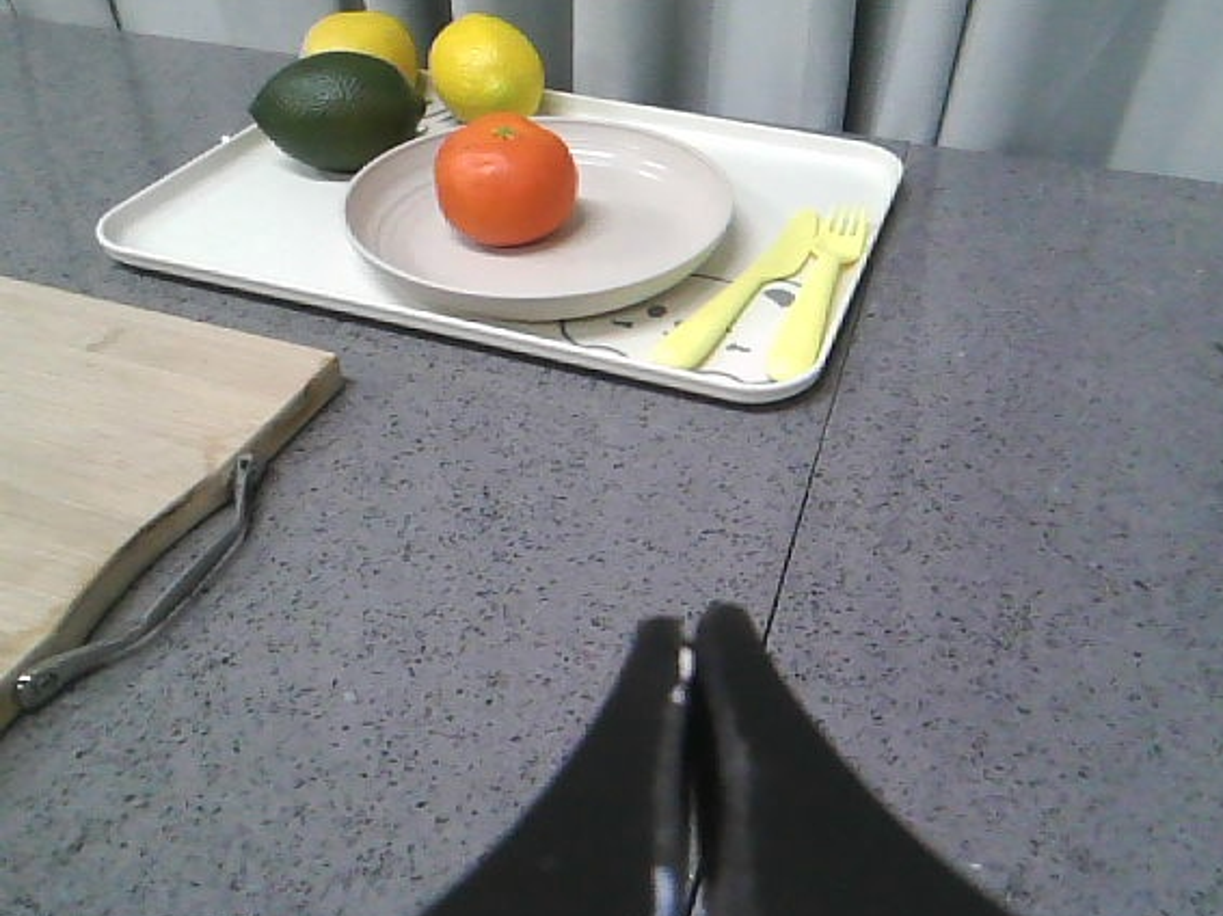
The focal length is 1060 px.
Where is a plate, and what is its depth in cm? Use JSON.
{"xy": [655, 204], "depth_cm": 60.0}
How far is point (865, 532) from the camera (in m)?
0.400
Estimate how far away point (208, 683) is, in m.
0.338
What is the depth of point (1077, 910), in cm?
28.8
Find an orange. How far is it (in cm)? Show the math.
Location: (502, 171)
Opposite edges: (435, 179), (578, 179)
Size in pixels = 578 - 435 = 143 px
Physical size: about 7.0 cm
Depth = focal length * physical size / size in pixels = 1060 * 7.0 / 143 = 51.9 cm
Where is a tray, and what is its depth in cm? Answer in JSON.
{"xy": [243, 219], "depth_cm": 57.2}
